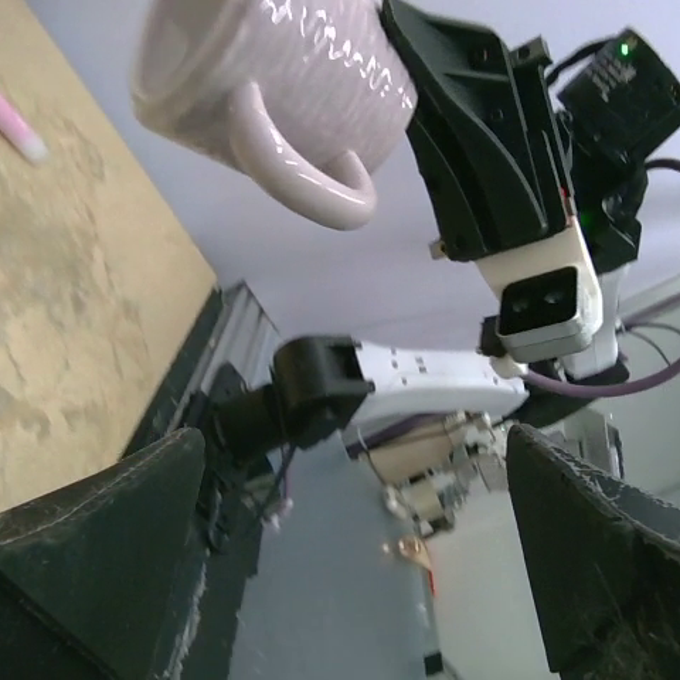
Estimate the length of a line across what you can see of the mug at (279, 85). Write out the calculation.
Real size ≈ 10.9 cm
Edges: (143, 31), (403, 134)
Size in pixels = √((403 − 143)² + (134 − 31)²) = 280 px
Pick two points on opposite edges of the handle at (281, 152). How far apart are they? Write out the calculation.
Real size ≈ 6.2 cm
Edges: (230, 116), (372, 216)
Size in pixels = √((372 − 230)² + (216 − 116)²) = 174 px
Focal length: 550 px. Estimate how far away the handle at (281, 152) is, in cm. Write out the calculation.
Distance from the camera = focal length × real size ÷ size in pixels = 550 × 6.2 ÷ 174 = 19.6 cm
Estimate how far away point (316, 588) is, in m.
0.586
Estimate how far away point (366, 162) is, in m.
0.234
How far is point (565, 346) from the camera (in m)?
0.272
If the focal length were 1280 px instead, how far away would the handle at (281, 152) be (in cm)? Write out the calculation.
Distance from the camera = focal length × real size ÷ size in pixels = 1280 × 6.2 ÷ 174 = 45.6 cm
